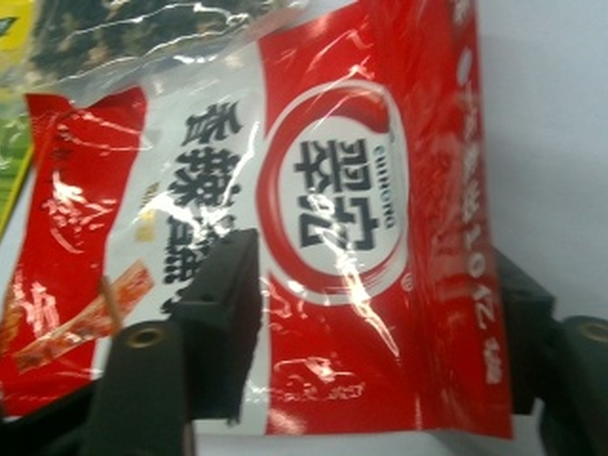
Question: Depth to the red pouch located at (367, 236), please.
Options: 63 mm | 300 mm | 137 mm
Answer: 137 mm

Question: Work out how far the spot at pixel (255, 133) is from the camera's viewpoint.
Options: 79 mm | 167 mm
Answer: 167 mm

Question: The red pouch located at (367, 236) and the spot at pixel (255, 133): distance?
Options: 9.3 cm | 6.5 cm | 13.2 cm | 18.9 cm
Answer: 6.5 cm

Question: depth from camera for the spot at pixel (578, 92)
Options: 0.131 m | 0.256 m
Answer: 0.131 m

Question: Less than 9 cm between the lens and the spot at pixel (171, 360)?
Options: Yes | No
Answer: Yes

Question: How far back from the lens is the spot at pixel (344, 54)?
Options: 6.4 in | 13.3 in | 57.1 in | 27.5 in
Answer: 6.4 in

